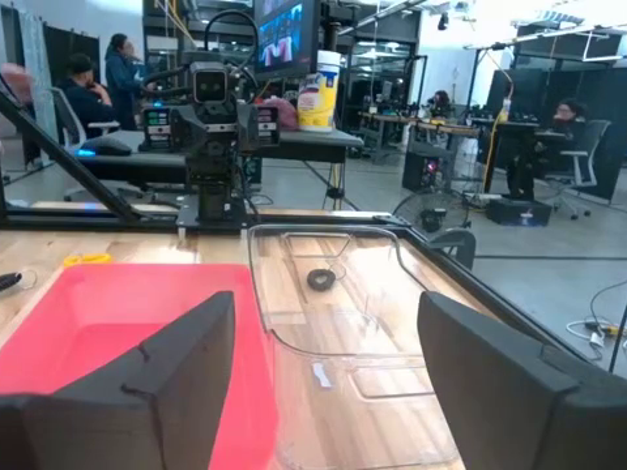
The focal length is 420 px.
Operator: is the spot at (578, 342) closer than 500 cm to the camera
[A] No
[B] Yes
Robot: [B]
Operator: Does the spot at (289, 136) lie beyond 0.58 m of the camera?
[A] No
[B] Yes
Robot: [B]
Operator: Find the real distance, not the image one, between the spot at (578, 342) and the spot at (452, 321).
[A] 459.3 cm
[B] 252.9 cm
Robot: [B]
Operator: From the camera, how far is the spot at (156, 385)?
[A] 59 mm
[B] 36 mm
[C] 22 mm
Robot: [A]
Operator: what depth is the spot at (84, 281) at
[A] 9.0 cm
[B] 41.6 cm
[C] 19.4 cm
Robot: [B]
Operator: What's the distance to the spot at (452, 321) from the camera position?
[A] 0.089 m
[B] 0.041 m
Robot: [A]
